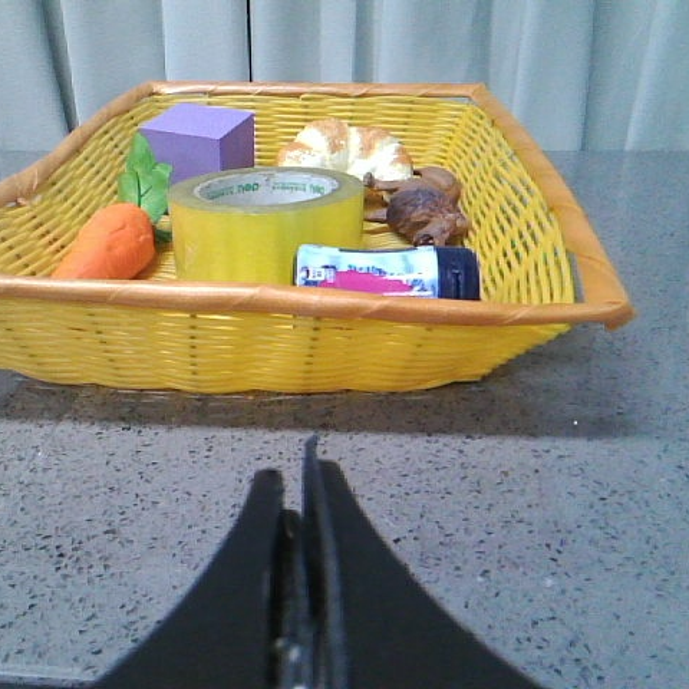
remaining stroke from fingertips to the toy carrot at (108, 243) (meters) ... 0.272
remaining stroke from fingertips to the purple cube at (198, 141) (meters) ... 0.381
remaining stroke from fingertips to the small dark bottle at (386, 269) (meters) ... 0.192
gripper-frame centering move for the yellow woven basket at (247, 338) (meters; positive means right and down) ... (-0.018, 0.025)
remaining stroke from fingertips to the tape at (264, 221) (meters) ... 0.250
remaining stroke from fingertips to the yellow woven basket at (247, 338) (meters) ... 0.146
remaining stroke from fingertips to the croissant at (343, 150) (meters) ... 0.405
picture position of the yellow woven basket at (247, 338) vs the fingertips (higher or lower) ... higher
